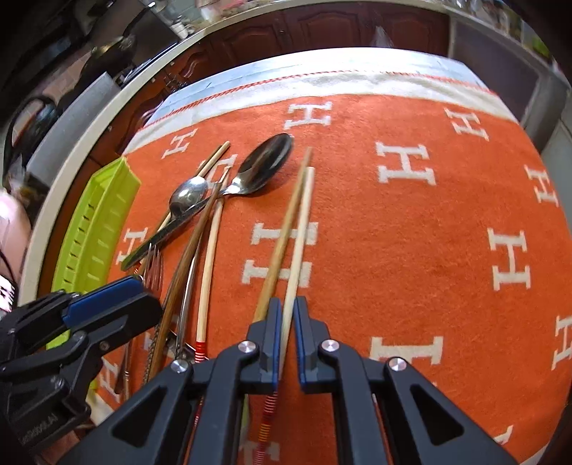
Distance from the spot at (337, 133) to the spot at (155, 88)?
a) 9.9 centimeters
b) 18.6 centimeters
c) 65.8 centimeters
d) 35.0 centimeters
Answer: c)
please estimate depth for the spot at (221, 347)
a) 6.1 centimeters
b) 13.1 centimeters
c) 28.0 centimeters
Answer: b)
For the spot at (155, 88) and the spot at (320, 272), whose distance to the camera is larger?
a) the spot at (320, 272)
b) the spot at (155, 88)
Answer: b)
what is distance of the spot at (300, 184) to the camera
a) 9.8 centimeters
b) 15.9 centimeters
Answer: b)
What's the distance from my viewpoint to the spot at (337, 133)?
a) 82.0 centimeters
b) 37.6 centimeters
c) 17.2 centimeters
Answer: c)
